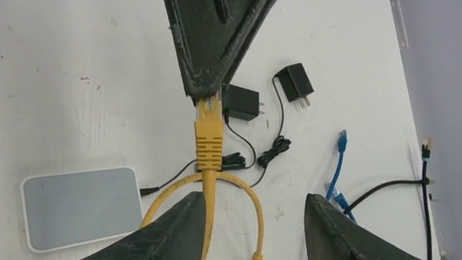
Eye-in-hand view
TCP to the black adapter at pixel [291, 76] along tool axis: 14.1 in
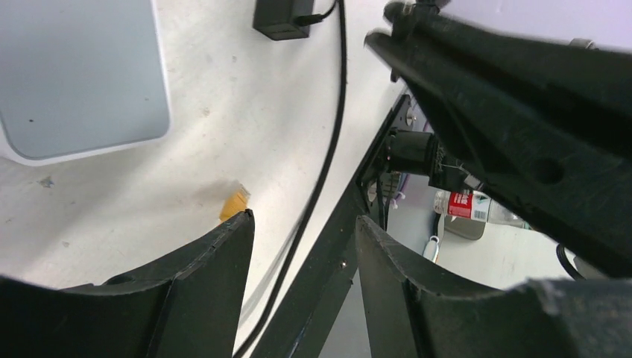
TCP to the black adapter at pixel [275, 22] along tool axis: 5.9 in
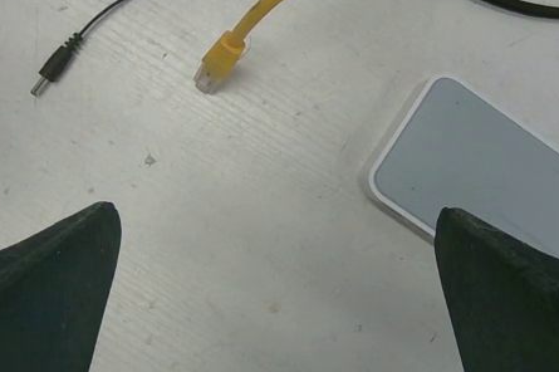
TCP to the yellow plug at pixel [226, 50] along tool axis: 3.9 in
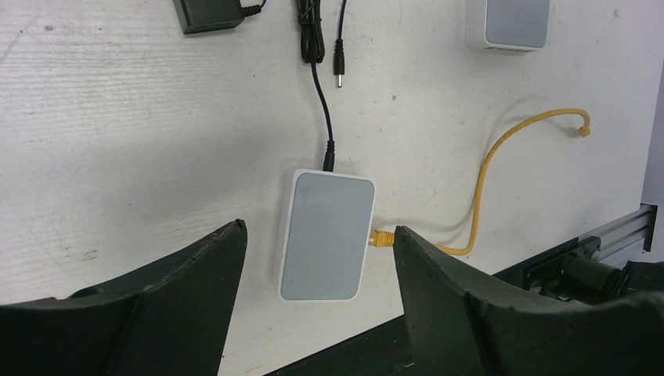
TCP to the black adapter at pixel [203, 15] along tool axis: 4.8 in
